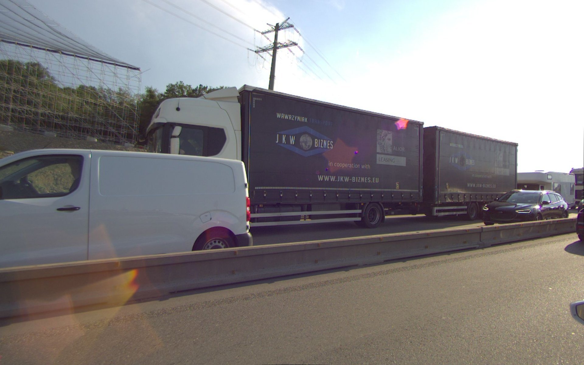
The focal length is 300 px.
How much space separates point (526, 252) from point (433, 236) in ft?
7.16

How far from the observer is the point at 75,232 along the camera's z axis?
387 centimetres

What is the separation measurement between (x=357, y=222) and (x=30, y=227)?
9293mm

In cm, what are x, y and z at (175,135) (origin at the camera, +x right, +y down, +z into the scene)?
(-303, -121, 764)

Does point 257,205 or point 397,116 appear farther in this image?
point 397,116

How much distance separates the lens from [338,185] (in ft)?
32.4

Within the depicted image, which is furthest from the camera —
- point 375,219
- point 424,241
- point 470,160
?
point 470,160

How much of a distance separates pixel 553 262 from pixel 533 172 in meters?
16.9

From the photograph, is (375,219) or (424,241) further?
(375,219)

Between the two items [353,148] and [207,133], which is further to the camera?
[353,148]

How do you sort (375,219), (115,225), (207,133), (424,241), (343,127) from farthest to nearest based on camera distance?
(375,219), (343,127), (207,133), (424,241), (115,225)

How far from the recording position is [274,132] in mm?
8634

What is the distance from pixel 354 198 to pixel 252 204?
18.8ft

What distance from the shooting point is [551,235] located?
9238 millimetres

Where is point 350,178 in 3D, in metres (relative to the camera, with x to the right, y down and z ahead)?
(1.91, -0.22, 10.15)

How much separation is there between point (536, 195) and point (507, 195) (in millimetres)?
1015

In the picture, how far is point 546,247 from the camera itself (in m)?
7.59

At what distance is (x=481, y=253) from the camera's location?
22.2 feet

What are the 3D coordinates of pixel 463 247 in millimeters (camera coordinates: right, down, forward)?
(4123, 1482, 7317)

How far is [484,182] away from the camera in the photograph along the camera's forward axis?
15.1m

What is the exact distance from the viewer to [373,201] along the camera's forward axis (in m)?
10.8

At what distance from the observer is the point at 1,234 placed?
3513mm

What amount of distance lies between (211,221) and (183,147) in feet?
11.5
